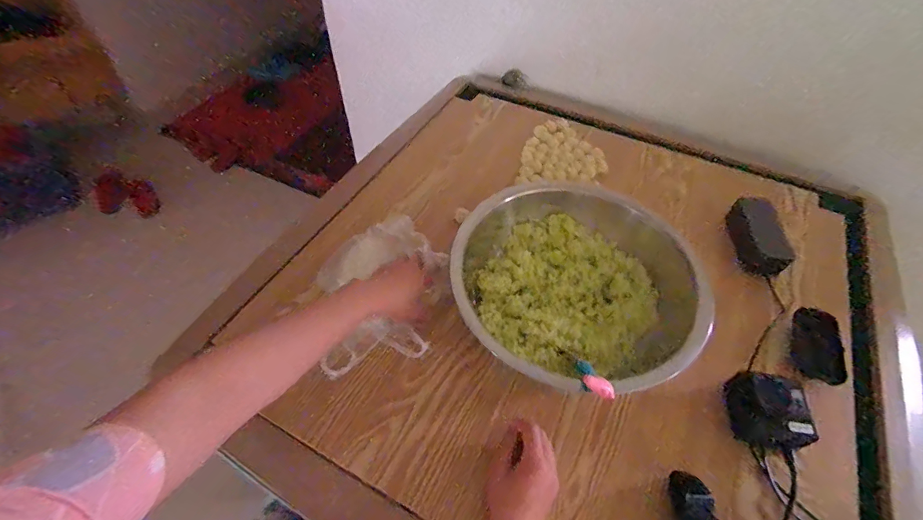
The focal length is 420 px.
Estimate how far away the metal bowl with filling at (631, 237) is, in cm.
60.6
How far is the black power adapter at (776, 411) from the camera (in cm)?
52.3
